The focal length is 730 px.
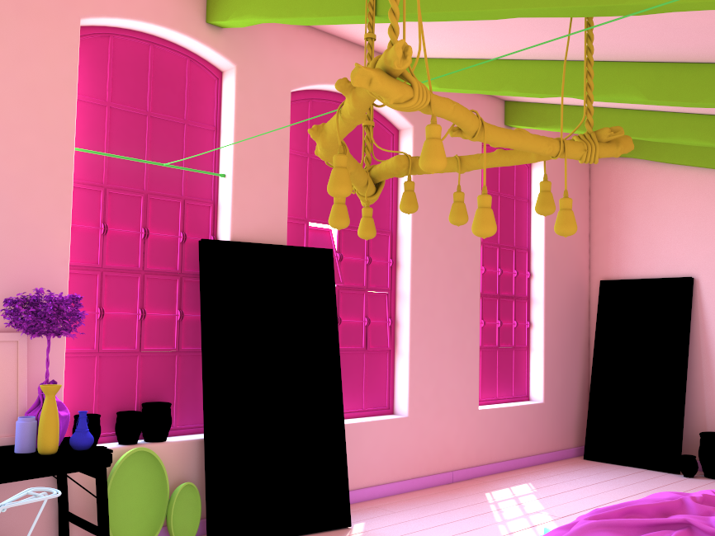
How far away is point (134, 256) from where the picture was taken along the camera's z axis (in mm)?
5383

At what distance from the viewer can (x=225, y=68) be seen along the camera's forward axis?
5871 mm

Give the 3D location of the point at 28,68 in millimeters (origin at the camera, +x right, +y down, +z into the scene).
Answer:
(-2094, -1274, 4722)

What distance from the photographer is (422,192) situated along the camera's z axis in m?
7.23

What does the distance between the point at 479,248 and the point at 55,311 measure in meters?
4.68

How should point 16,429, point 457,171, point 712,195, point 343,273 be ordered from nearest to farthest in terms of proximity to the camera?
point 457,171 → point 16,429 → point 343,273 → point 712,195

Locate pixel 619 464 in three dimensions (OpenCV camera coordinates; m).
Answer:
(3.05, 2.29, 8.42)

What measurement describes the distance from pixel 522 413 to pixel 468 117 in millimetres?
5975

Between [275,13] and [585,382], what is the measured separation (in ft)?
20.7

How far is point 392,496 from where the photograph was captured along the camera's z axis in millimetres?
6721

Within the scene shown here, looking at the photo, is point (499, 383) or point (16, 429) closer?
point (16, 429)

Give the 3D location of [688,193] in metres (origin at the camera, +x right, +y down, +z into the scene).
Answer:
(3.87, -0.87, 8.50)

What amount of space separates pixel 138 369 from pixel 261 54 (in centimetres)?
267

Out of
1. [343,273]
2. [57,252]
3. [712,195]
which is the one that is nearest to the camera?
[57,252]

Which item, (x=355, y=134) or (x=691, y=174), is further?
(x=691, y=174)

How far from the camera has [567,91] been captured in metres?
5.56

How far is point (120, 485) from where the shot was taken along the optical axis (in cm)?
497

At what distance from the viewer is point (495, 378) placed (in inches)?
326

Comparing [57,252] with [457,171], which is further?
[57,252]

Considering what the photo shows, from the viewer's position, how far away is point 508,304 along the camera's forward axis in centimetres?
849

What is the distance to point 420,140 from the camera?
285 inches

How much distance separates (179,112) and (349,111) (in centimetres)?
319

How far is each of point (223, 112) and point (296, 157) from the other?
0.83 metres
